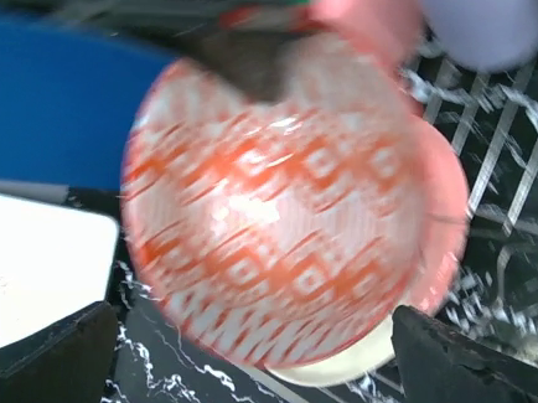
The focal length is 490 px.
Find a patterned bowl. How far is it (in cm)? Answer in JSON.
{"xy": [274, 216], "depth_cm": 20.4}
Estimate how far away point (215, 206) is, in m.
0.205
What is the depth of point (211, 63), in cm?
16.6
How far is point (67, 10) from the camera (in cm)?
11.8
